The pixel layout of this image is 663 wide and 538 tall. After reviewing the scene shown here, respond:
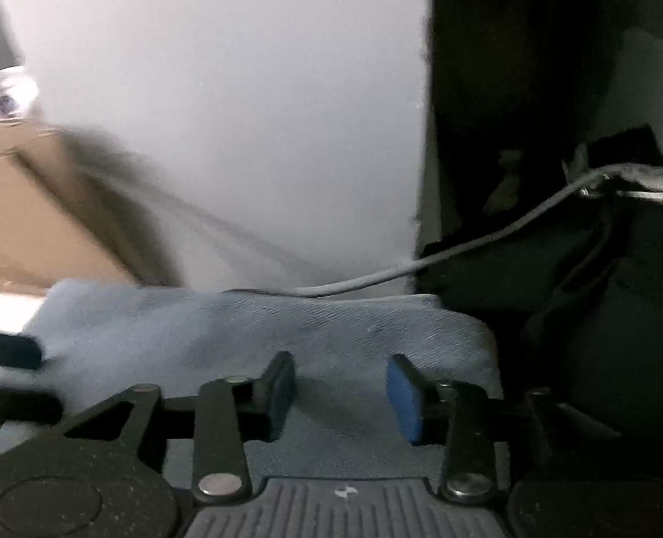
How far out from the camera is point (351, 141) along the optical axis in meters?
0.210

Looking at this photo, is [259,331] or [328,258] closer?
[259,331]

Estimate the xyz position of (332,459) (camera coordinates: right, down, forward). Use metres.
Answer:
(0.000, 0.060, 0.123)

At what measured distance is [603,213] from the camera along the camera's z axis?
0.258 meters

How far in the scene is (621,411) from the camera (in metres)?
0.166

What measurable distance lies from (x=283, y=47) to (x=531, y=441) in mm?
181

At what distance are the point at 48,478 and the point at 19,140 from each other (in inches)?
10.50

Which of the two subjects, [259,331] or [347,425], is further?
[259,331]

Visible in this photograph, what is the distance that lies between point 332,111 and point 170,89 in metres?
0.087

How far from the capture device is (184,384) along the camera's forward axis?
14.3 centimetres

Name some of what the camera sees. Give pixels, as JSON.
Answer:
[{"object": "grey cable", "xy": [463, 247]}]

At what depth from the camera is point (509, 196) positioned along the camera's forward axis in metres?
0.414

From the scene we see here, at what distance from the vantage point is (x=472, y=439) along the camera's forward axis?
7.0 centimetres

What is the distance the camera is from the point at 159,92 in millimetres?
200

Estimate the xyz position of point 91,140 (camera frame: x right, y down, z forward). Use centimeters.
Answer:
(-15.5, -8.1, 23.0)

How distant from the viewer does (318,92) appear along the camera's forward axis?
19.1 centimetres

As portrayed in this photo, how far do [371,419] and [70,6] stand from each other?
24.3 cm
